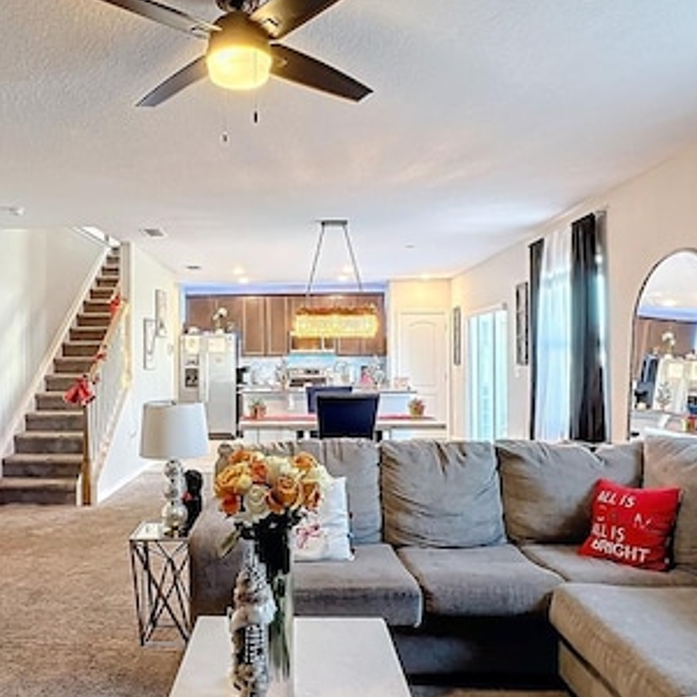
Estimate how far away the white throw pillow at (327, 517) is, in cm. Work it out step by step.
Endpoints: (327, 475), (327, 561)
Real size ~ 37.8 cm
Size in the image = 561 - 475 = 86 px
Focal length ~ 730 px
Distance = focal length * real size / size in the image = 730 * 37.8 / 86 = 320.9 cm
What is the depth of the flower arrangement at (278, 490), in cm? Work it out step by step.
Endpoints: (212, 481), (328, 481)
Real size ~ 27.8 cm
Size in the image = 328 - 212 = 116 px
Distance = focal length * real size / size in the image = 730 * 27.8 / 116 = 174.9 cm
